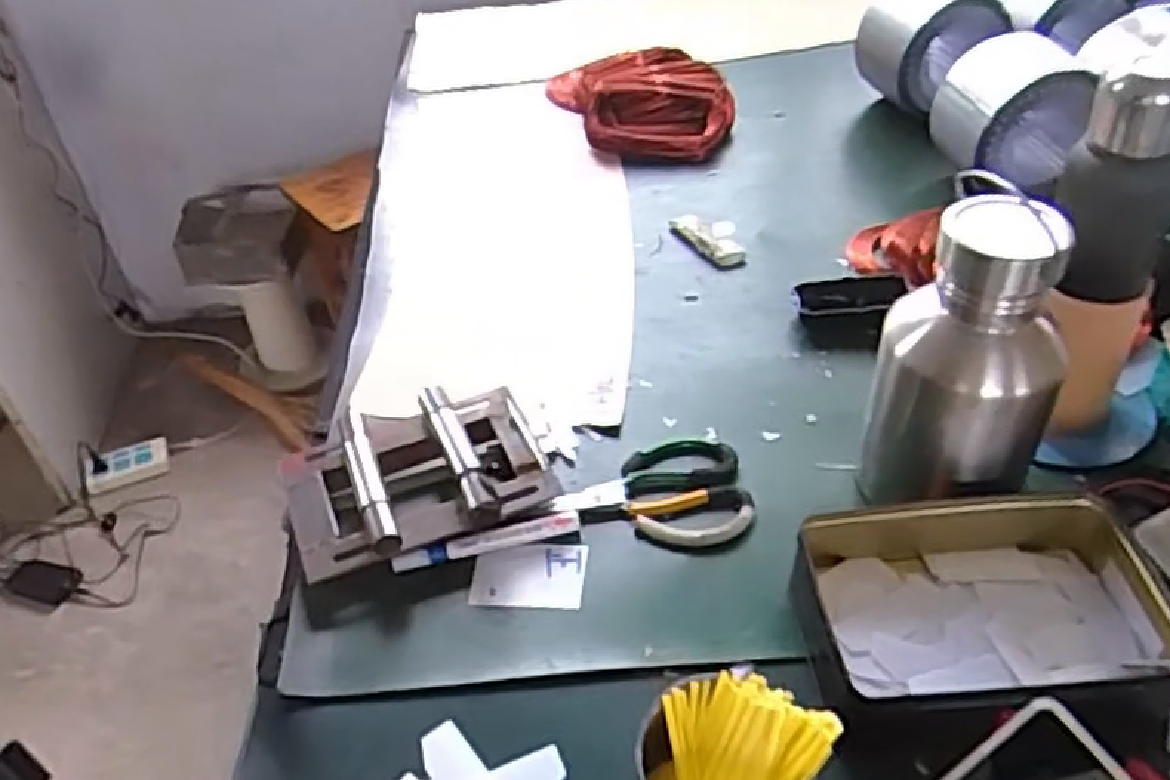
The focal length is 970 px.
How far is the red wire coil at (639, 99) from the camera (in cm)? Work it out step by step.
Edge pixels: (546, 96), (734, 96)
True size ≈ 24.7 cm
Apparent size = 734 - 546 = 188 px
Distance = focal length * true size / apparent size = 970 * 24.7 / 188 = 127.4 cm
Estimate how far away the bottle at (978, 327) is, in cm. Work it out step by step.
Edge pixels: (1001, 186), (949, 499)
True size ≈ 22.7 cm
Apparent size = sqrt((1001 - 949)^2 + (499 - 186)^2) = 317 px
Distance = focal length * true size / apparent size = 970 * 22.7 / 317 = 69.5 cm
